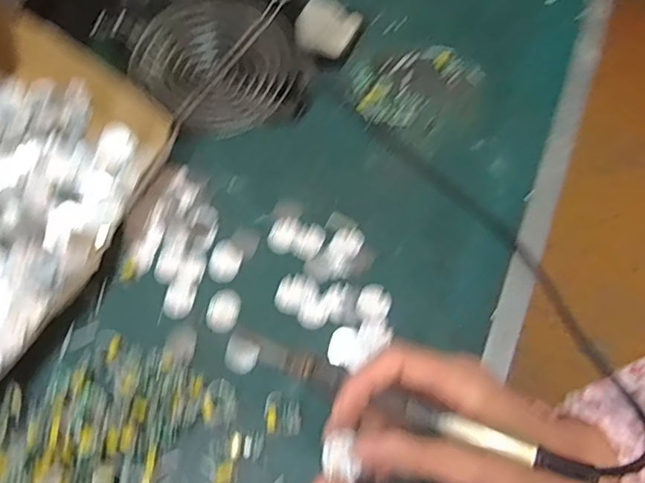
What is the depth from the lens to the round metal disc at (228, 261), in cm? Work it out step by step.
Edges: (231, 242), (216, 282)
Actual size across the line of sight ≈ 3.7 cm
Apparent size = sqrt((231 - 216)^2 + (282 - 242)^2) = 43 px
Focal length ≈ 520 px
Distance = focal length * actual size / apparent size = 520 * 3.7 / 43 = 44.7 cm
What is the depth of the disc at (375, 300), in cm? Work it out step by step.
Edges: (373, 284), (373, 321)
Actual size across the line of sight ≈ 2.9 cm
Apparent size = 321 - 284 = 37 px
Distance = focal length * actual size / apparent size = 520 * 2.9 / 37 = 40.8 cm
